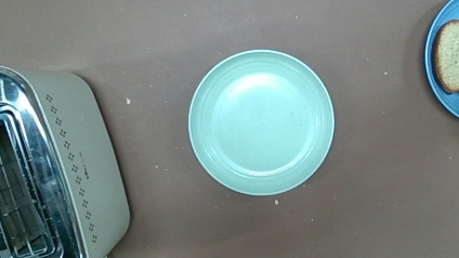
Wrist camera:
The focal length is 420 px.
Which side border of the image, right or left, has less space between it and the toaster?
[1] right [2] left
2
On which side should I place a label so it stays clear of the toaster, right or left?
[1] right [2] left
1
